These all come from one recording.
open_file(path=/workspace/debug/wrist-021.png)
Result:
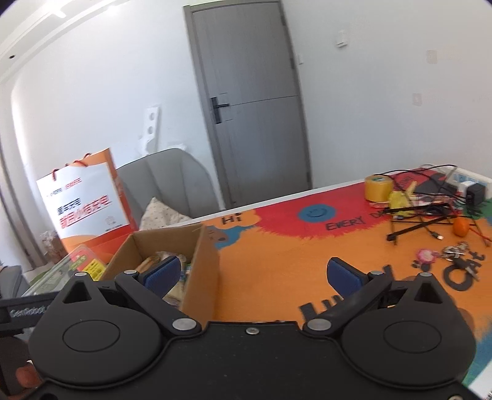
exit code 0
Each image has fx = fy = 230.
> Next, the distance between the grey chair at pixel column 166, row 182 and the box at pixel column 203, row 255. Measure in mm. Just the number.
765
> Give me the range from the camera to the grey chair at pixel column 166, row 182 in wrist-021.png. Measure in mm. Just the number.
1001
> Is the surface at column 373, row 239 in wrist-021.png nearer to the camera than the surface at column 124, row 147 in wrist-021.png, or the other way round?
surface at column 373, row 239 in wrist-021.png
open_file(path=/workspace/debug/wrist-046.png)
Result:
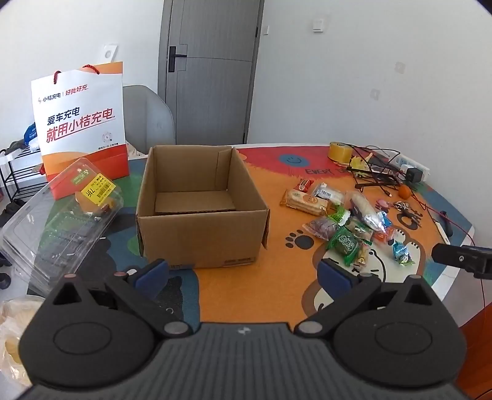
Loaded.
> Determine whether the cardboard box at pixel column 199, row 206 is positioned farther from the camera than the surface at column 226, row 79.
nope
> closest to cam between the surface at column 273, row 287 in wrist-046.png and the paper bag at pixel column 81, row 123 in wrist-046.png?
surface at column 273, row 287 in wrist-046.png
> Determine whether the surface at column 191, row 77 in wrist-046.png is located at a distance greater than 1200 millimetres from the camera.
yep
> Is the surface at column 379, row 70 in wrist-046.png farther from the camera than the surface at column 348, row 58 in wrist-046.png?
nope
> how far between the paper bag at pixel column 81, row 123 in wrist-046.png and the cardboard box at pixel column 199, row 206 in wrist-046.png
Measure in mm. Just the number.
299
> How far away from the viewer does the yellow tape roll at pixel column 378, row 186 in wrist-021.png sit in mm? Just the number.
512
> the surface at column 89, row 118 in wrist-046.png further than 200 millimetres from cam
yep
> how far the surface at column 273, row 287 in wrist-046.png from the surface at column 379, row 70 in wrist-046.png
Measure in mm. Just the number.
1084
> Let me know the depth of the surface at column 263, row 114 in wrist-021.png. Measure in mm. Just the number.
1886
